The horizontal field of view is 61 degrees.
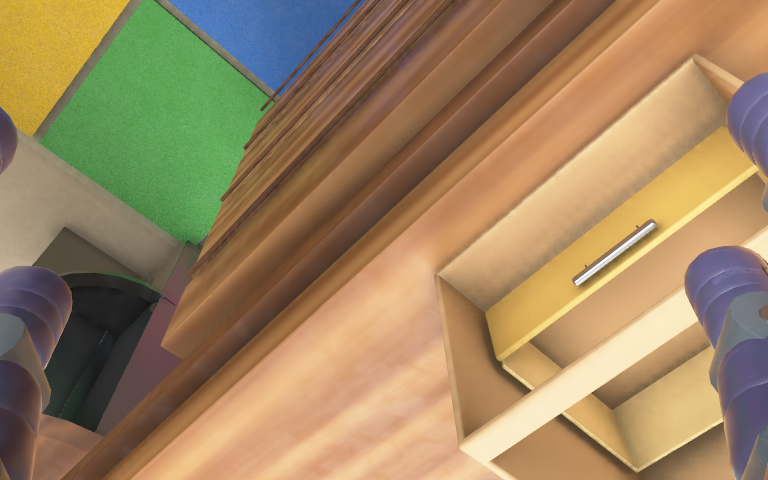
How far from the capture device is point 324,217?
55.6cm

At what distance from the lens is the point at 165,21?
1.221 metres

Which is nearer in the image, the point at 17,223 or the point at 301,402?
the point at 301,402

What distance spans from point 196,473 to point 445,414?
0.228m

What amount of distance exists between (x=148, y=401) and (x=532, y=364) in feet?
1.204

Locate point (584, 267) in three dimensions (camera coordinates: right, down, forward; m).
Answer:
(0.126, 0.017, 0.407)

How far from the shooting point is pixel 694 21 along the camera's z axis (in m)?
0.379

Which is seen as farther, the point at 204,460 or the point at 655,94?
the point at 204,460

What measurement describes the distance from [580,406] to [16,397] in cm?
41.6

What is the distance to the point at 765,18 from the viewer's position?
37.8cm

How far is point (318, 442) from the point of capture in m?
0.554

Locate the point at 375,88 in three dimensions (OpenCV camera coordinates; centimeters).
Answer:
(-0.8, -14.5, 62.1)

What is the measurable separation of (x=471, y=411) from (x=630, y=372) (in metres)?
0.213

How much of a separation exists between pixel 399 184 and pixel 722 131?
216 millimetres

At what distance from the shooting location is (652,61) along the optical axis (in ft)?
1.281

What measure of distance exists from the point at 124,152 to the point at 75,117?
114 mm

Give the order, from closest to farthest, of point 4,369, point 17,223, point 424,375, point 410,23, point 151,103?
point 4,369 < point 424,375 < point 410,23 < point 151,103 < point 17,223

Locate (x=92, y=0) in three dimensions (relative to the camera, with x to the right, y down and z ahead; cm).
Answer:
(-54.1, -44.4, 120.0)

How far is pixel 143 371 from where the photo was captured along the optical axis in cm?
112.1

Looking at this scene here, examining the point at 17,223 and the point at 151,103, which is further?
the point at 17,223

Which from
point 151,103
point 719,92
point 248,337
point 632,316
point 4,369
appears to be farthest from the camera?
point 151,103

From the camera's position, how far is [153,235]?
1.483m

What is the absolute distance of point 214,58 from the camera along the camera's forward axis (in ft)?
4.126
